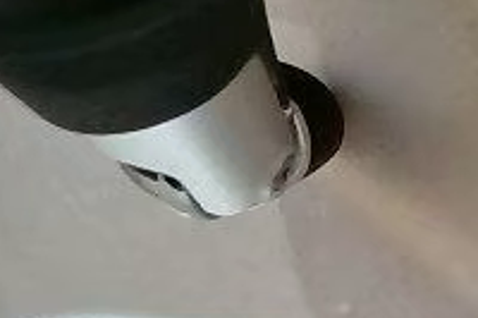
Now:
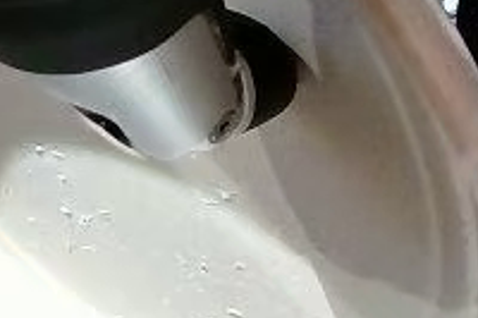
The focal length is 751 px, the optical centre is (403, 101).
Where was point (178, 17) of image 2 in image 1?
on the gripper
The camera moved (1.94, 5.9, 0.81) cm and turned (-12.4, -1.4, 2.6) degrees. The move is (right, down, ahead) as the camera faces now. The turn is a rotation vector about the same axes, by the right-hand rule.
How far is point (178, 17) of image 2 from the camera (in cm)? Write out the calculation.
In image 1: it moves with the camera, so can't triangulate
Depth ≈ 8.2 cm
